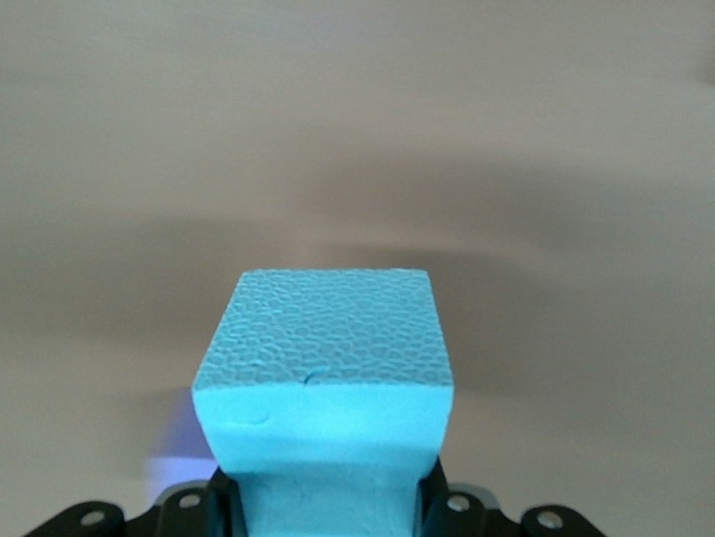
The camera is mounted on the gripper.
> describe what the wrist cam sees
A black gripper holds a light blue foam-like block with a textured face in front of a plain, blurry greyish-beige surface with soft shadows.
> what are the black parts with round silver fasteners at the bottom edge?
the gripper's fingers
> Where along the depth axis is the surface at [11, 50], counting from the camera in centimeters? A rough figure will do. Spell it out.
Twenty-four centimetres
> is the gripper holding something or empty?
holding something
